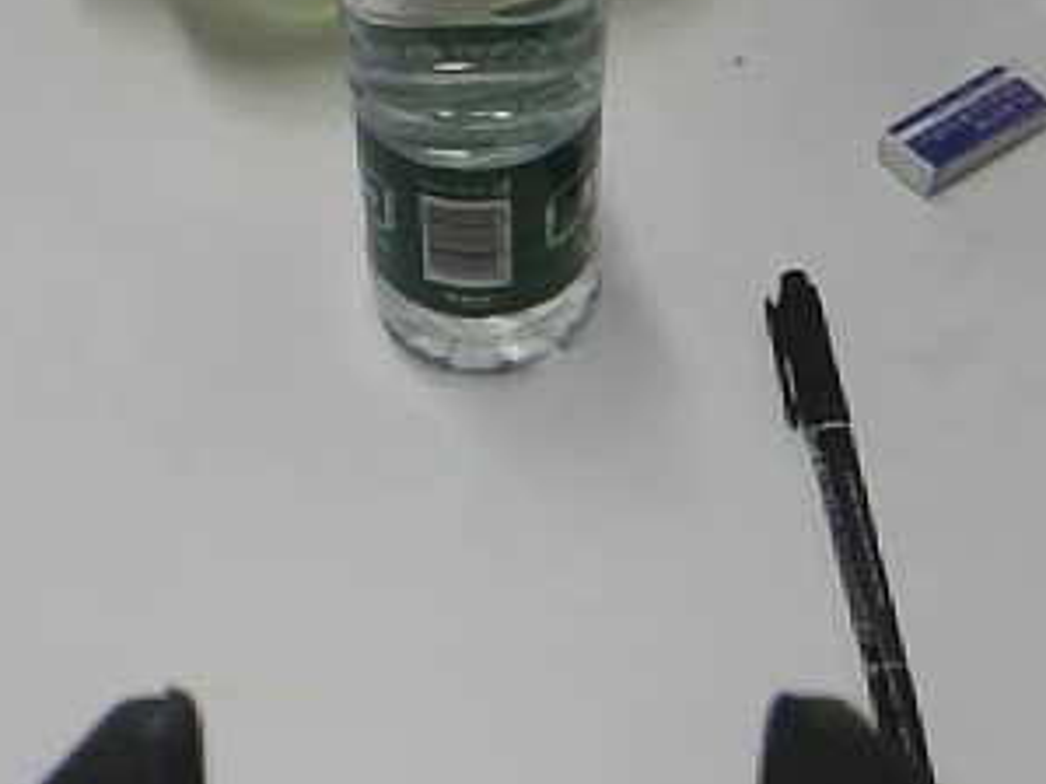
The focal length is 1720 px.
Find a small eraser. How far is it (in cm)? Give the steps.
Pixel: (998, 106)
Edges: (892, 171), (1040, 84)
Span in pixels = √((1040 - 892)² + (171 - 84)²) = 172 px
True span ≈ 4.7 cm
Depth = focal length · true span / span in pixels = 1720 · 4.7 / 172 = 47.0 cm
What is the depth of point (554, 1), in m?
0.351
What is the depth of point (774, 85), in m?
0.497
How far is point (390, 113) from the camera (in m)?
0.371
